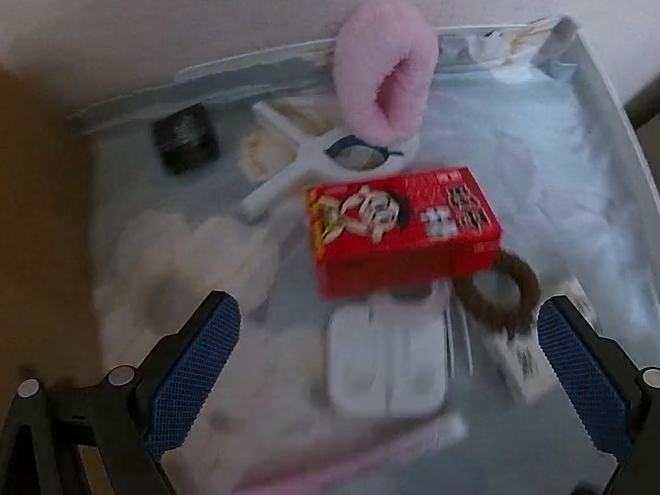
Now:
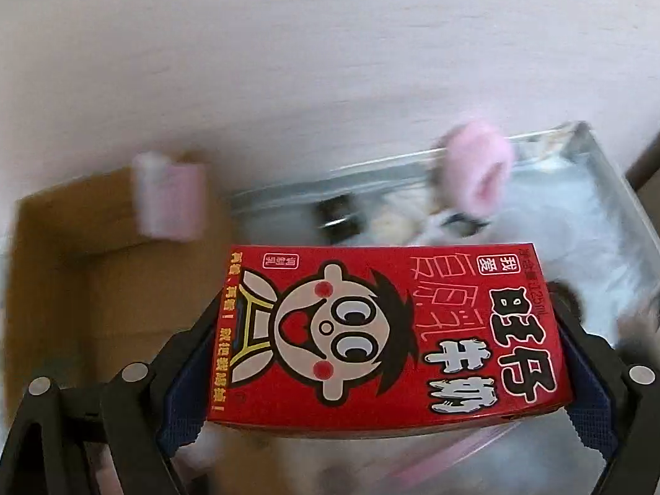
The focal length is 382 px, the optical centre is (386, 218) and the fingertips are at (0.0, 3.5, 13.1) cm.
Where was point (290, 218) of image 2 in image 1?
[132, 141]
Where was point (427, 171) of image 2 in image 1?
[314, 72]
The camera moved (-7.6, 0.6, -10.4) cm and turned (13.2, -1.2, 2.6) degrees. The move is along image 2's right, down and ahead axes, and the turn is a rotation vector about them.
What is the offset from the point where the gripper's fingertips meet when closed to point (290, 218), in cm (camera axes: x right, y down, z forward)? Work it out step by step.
In image 1: (132, 141)
Lens distortion: too large to triangulate
Depth by eye ≈ 31.9 cm
Right of the camera ≈ -8.2 cm
Down from the camera ≈ 0.0 cm
Offset = (right, down, depth) − fingertips = (-8.2, 0.0, 31.9) − (0.0, 3.5, 13.1) = (-8.2, -3.5, 18.8) cm
Between the fingers? no
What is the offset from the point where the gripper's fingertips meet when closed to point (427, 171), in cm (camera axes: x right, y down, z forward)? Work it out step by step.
In image 1: (314, 72)
Lens distortion: small
Without the rotation = (314, 72) rotated by (-13.2, 1.2, -2.6) degrees = (322, 170)
Shift in x = 322 − 427 = -105 px
Pixels from centre = 322 − 386 = -64 px
Depth = (focal length × move right − pixels from centre × move ahead) ÷ shift = (382 × (-7.6) − (-64) × (-10.4)) ÷ (-105) = (-2903.2 − 665.6) ÷ (-105) = -3568.8 ÷ (-105) = 34.0 cm
Right of the camera = (x − centre x) × depth ÷ focal length = (427 − 386) × 34.0 ÷ 382 = 3.6 cm
Down from the camera = (y − centre y) × depth ÷ focal length = (171 − 218) × 34.0 ÷ 382 = -4.2 cm
Offset = (right, down, depth) − fingertips = (3.6, -4.2, 34.0) − (0.0, 3.5, 13.1) = (3.6, -7.7, 20.9) cm
Between the fingers? no
